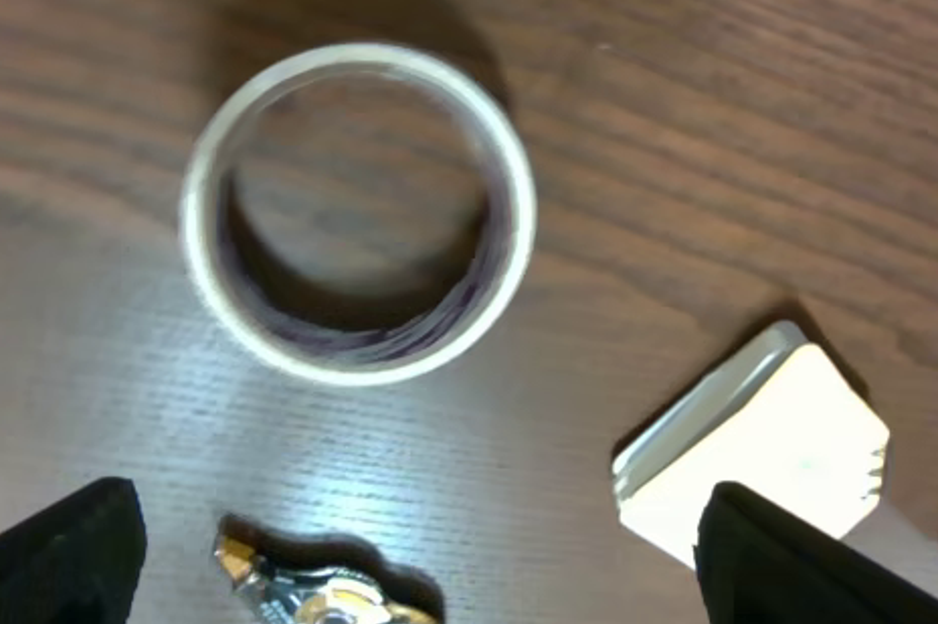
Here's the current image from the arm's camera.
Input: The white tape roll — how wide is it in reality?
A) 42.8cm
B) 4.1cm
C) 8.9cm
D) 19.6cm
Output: C
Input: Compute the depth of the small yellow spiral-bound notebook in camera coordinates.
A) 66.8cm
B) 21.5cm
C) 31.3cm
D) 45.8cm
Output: B
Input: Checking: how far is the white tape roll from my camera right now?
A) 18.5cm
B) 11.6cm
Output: A
